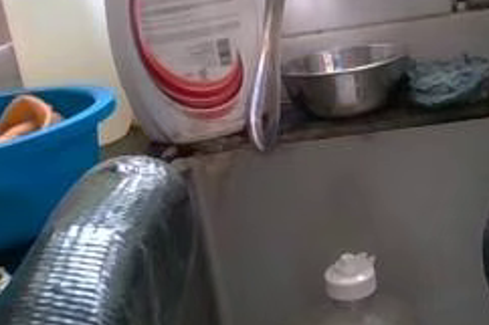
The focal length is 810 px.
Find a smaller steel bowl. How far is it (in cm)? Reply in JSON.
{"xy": [348, 81], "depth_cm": 49.6}
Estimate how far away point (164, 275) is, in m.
0.09
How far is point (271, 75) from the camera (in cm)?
51.0
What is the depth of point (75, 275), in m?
0.07
